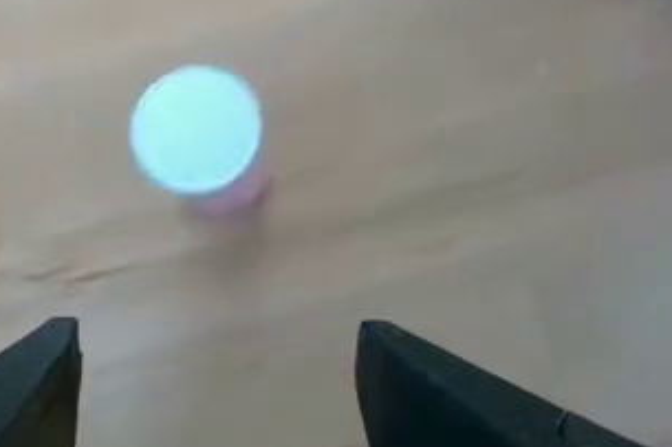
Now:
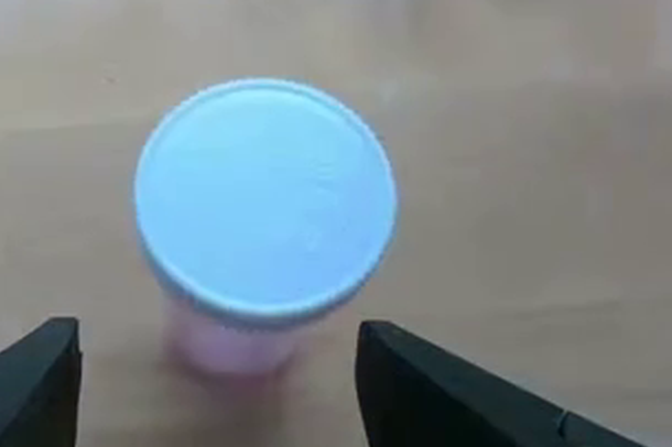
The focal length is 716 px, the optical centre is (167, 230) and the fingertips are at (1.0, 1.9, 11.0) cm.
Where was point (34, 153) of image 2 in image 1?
[84, 83]
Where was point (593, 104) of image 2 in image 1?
out of view
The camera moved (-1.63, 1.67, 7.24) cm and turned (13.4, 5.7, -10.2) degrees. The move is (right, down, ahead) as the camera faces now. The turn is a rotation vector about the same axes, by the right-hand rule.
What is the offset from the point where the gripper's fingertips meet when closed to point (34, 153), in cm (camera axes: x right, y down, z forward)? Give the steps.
Match in image 1: (84, 83)
Lens distortion: small
With the camera's turn undone = (84, 83) rotated by (-13.4, -5.7, 10.2) degrees = (26, 232)
Shift in y = 232 - 153 = 79 px
Pixels from centre = 232 - 230 = 2 px
Depth = (focal length × move down - pixels from centre × move ahead) / shift = (716 × 1.67 - 2 × 7.24) / 79 = (1195.72 - 14.48) / 79 = 1181.24 / 79 = 15.0 cm
Right of the camera = (x - centre x) × depth / focal length = (34 - 167) × 15.0 / 716 = -2.8 cm
Down from the camera = (y - centre y) × depth / focal length = (153 - 230) × 15.0 / 716 = -1.6 cm
From the fingertips = (right, down, depth) - fingertips = (-2.8, -1.6, 15.0) - (1.0, 1.9, 11.0) = (-3.8, -3.5, 4.0) cm
Between the fingers? no
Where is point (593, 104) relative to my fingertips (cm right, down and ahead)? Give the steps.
Match in image 1: out of view, so can't triangulate
Estimated depth ≈ 14.2 cm
Right of the camera = (x - centre x) × depth / focal length = (593 - 167) × 14.2 / 716 = 8.4 cm
Down from the camera = (y - centre y) × depth / focal length = (104 - 230) × 14.2 / 716 = -2.5 cm
From the fingertips = (right, down, depth) - fingertips = (8.4, -2.5, 14.2) - (1.0, 1.9, 11.0) = (7.4, -4.4, 3.2) cm
Between the fingers? no
